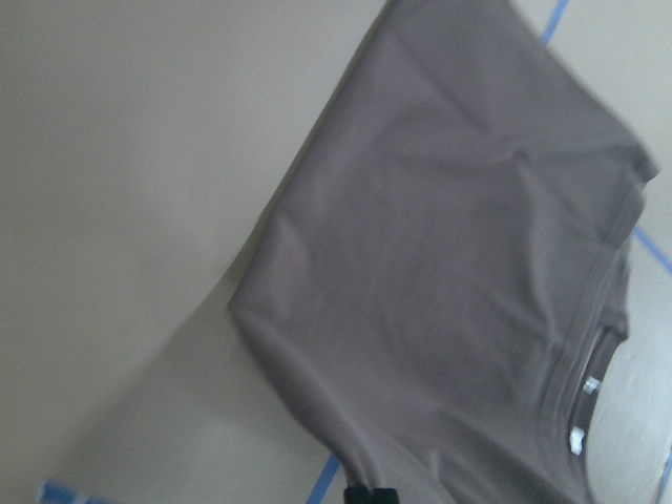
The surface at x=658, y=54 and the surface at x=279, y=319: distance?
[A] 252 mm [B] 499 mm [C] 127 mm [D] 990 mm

B

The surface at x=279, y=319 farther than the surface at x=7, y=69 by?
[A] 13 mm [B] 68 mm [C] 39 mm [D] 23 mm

B

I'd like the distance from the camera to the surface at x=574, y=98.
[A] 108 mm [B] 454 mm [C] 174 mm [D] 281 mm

B

